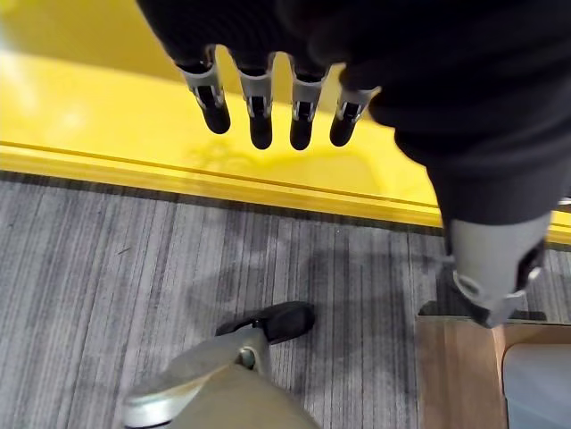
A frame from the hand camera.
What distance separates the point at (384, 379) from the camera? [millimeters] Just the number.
514
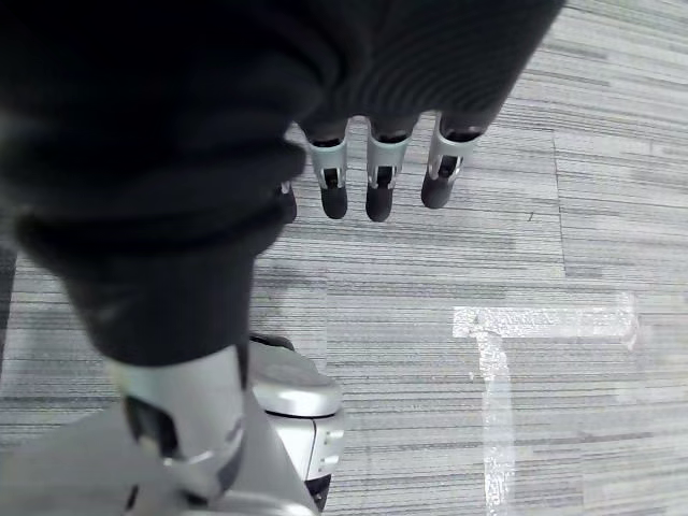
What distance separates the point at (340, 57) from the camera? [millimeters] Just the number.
61
